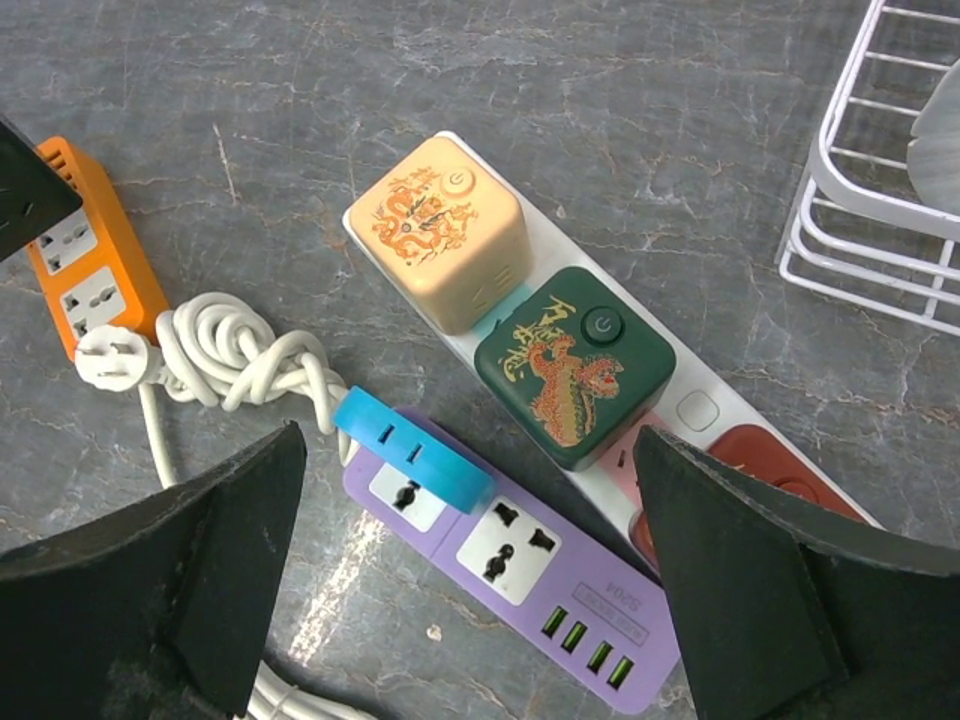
Which gripper side, right or left, should face the white strip seen at (698,408) for a sideways push, as the camera sees it? Format: JSON -> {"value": "right"}
Asked to hand over the left-hand one of the two as seen in the picture, which would you give, the dark green cube seen at (570,368) or the blue round plug? Format: JSON -> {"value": "the blue round plug"}
In a horizontally flipped copy of this photo, which side would the dark green cube seen at (570,368) be on compared with the blue round plug, right or left? Format: JSON -> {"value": "left"}
If the photo is trimmed a little at a time from the top, which of the blue round plug or the purple power strip seen at (525,578) gets cut off first? Format: JSON -> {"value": "the blue round plug"}
If some code reports x(the white strip seen at (698,408)) > x(the cream cube seen at (438,228)) for this photo, which way across the image, left or right, does its x-axis run? Format: JSON -> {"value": "right"}
